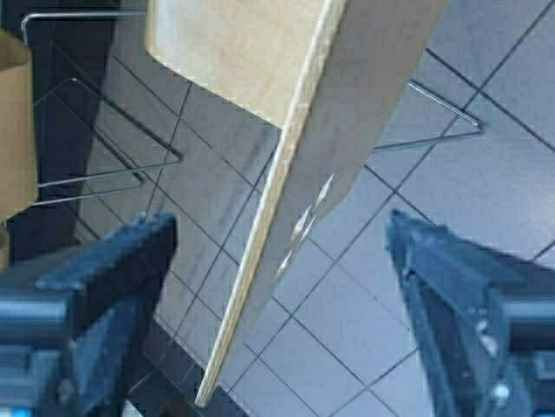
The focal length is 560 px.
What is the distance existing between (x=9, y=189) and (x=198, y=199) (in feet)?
1.769

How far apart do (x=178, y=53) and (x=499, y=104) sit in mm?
565

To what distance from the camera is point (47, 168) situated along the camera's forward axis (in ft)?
5.985

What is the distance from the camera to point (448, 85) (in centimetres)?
99.2

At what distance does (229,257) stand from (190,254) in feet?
0.490

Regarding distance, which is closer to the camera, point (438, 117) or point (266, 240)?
point (266, 240)

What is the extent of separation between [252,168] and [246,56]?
2.081 ft

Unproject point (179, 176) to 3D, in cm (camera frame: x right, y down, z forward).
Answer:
(-33.3, -4.6, 150.4)

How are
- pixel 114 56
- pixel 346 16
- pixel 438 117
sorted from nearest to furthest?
pixel 346 16, pixel 438 117, pixel 114 56

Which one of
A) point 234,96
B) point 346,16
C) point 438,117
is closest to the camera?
point 346,16

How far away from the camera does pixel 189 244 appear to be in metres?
1.626

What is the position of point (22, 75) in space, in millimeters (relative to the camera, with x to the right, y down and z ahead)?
(-456, -192, 898)

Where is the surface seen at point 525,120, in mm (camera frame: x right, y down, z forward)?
(387, -128, 965)

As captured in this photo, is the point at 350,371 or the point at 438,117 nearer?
the point at 438,117

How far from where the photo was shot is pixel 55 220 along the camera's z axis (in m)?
2.011

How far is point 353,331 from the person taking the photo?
4.709 feet

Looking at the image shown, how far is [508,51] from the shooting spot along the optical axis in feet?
3.061

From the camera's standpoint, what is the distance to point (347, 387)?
5.110ft

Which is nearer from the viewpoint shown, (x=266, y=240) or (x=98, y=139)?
(x=266, y=240)

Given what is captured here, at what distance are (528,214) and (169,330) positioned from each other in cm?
130.9

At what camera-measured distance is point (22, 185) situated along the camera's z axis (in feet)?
3.555

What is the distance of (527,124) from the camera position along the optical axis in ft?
3.171

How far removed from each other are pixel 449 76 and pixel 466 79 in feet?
0.097
